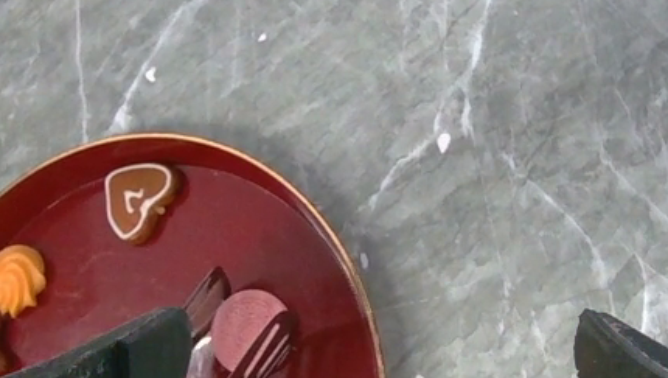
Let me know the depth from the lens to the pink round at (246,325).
about 0.356m
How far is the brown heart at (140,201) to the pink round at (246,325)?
about 0.099m
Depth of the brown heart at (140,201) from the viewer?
about 0.398m
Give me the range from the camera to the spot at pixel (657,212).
about 0.308m
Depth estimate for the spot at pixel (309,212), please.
about 0.345m
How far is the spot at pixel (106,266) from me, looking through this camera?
about 0.406m
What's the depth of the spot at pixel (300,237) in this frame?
about 0.366m
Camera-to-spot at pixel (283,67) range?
about 0.407m
